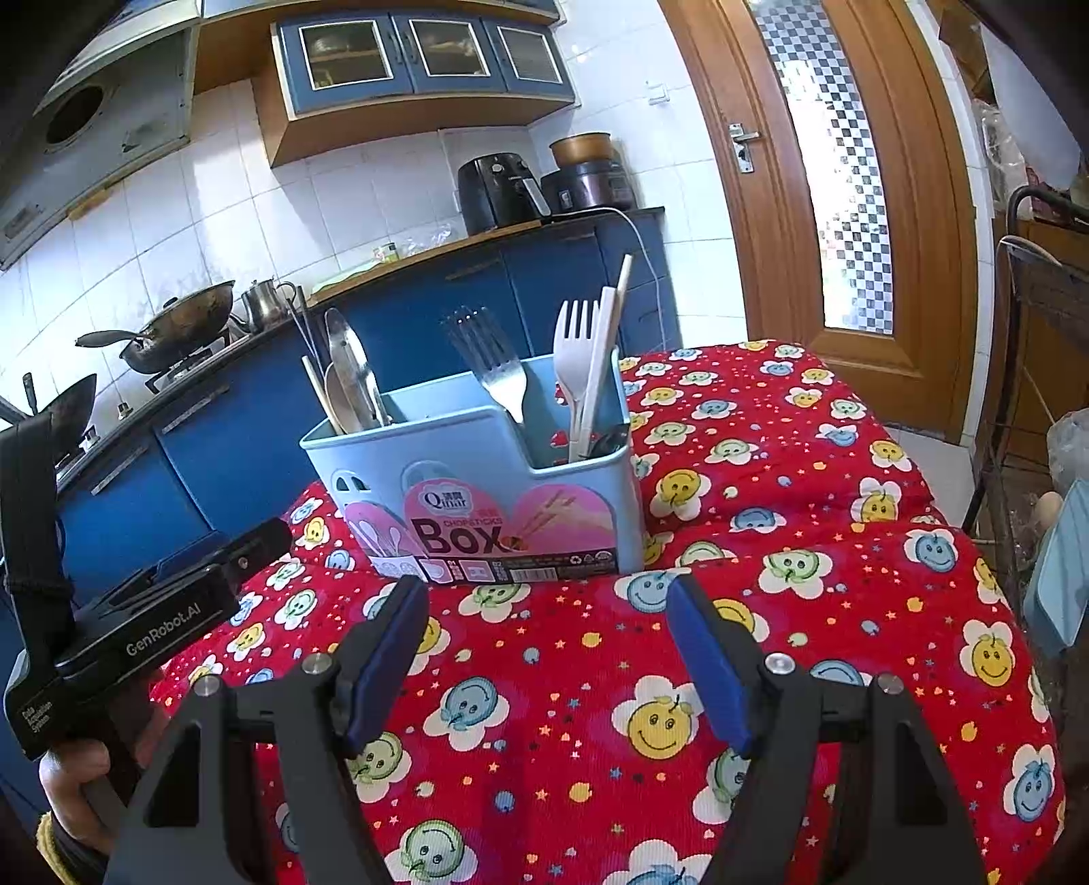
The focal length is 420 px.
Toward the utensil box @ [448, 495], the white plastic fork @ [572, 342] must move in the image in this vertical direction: down.
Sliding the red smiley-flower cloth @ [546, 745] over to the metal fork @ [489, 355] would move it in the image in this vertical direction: up.
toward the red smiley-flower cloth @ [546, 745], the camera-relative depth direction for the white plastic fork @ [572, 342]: closer
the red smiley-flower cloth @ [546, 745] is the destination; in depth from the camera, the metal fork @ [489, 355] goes closer
